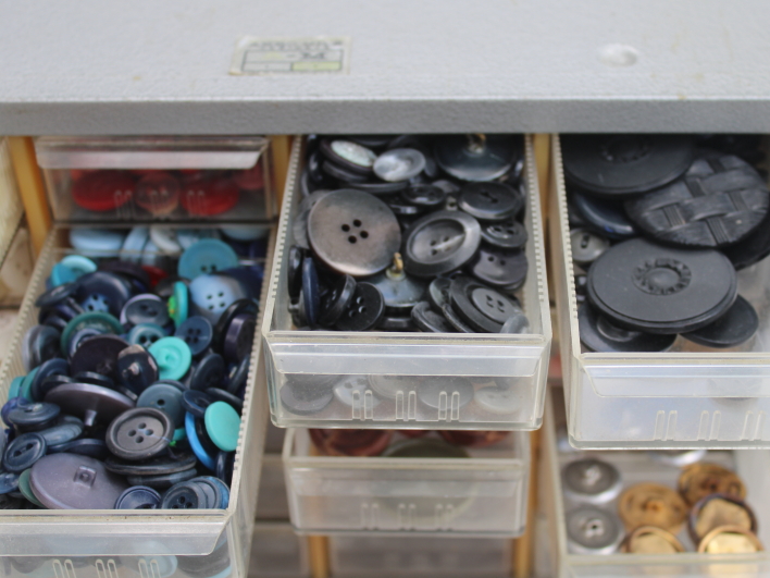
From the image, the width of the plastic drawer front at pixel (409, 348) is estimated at 5.5 cm.
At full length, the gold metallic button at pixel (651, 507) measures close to 1.8 cm.
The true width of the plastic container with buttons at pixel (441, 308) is 5.8 cm.
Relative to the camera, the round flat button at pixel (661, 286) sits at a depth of 28.8 cm.
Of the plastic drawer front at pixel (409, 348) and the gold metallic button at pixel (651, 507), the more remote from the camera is the gold metallic button.
